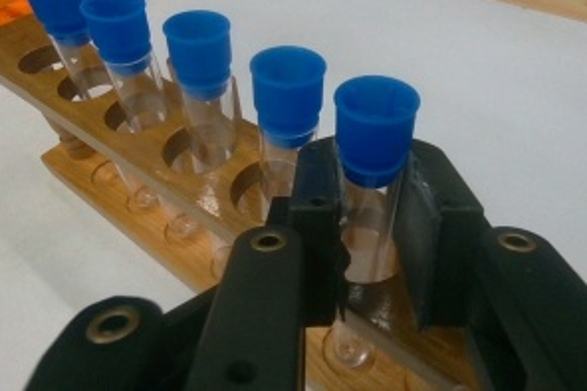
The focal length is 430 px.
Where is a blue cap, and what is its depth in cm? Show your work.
Pixel: (375, 100)
Edges: (377, 76), (377, 187)
Apparent span = 187 - 76 = 111 px
Physical span ≈ 2.1 cm
Distance from the camera = focal length · physical span / apparent span = 430 · 2.1 / 111 = 8.1 cm
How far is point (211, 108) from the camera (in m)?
0.116
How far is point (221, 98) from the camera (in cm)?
11.6
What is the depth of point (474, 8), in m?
0.356
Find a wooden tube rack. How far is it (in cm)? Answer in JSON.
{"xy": [423, 362], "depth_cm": 8.2}
